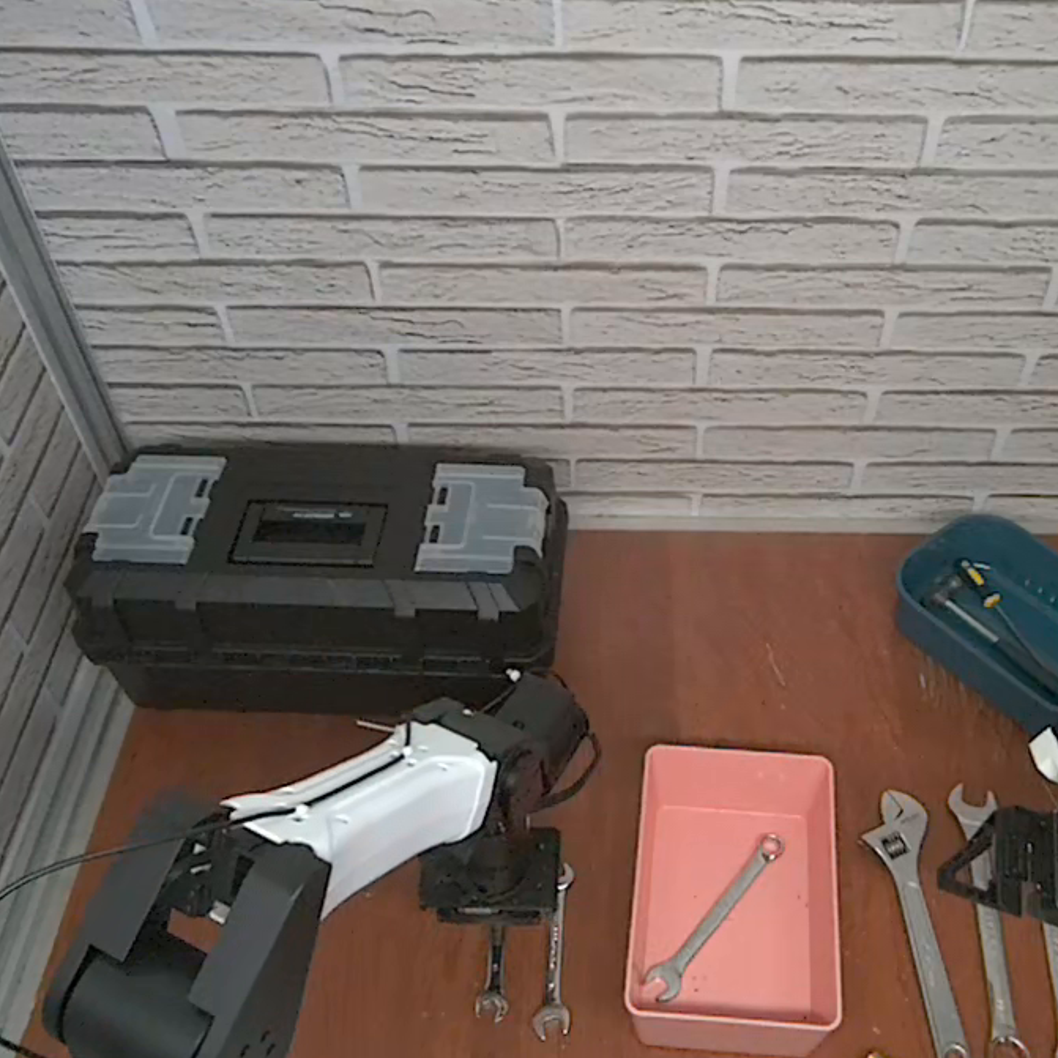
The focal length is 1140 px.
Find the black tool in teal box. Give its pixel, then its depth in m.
(967, 587), 1.170 m
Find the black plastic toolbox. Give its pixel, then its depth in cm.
(445, 577), 96.1 cm
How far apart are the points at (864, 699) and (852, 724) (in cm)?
3.2
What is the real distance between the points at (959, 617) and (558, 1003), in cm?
54.8
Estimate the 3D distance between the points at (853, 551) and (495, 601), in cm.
45.0
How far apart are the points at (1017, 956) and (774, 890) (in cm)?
20.2
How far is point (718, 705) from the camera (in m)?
1.09
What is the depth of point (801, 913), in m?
0.95
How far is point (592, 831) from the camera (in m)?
1.00
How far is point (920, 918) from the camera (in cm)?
93.8
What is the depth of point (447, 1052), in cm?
87.7
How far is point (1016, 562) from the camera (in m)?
1.17
